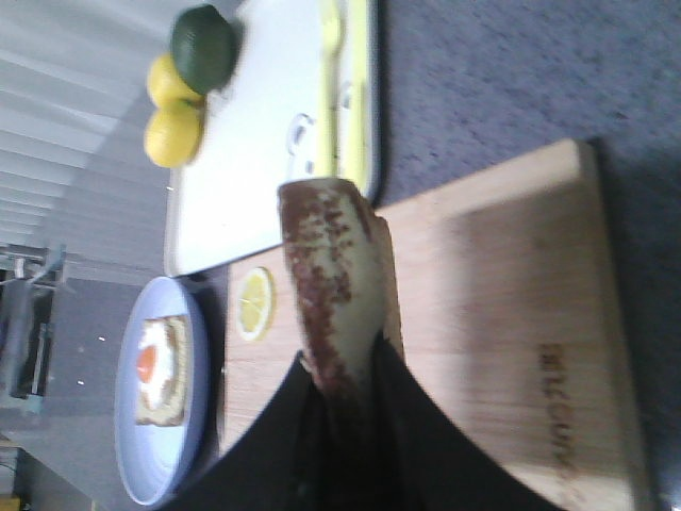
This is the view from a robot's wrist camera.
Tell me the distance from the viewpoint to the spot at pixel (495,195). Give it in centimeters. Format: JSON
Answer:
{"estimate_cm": 25.0}
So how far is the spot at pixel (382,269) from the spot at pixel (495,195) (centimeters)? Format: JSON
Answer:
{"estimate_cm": 16.0}
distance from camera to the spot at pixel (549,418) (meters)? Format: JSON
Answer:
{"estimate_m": 0.211}
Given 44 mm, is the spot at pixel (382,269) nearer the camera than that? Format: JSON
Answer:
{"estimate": false}
